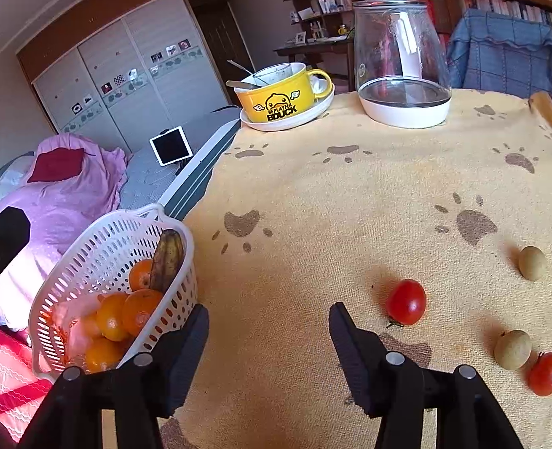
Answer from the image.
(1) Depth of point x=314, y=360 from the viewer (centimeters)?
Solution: Somewhere near 15.6 cm.
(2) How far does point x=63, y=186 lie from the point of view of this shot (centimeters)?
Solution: Maybe 108.2 cm.
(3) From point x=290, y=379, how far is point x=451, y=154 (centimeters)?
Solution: Just about 29.4 cm.
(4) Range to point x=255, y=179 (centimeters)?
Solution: It's about 32.2 cm away.
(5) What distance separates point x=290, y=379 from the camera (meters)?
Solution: Maybe 0.151 m.
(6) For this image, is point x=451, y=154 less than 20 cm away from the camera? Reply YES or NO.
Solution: NO
